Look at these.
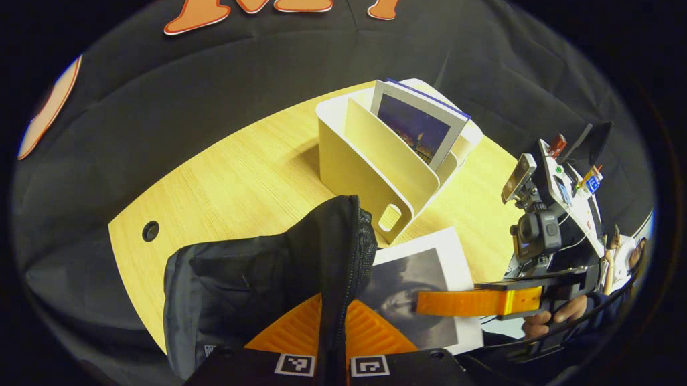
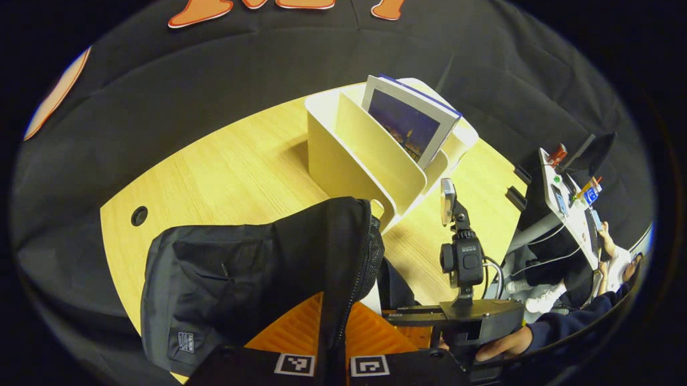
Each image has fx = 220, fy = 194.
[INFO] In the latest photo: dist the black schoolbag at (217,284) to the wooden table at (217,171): 11.9 inches
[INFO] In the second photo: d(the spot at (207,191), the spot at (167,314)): 12.0 inches
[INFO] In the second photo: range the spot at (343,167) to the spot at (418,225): 8.5 inches
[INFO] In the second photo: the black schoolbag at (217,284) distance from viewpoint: 10.4 inches
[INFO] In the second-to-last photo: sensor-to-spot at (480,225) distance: 17.1 inches
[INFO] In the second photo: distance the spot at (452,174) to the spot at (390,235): 11.1 inches
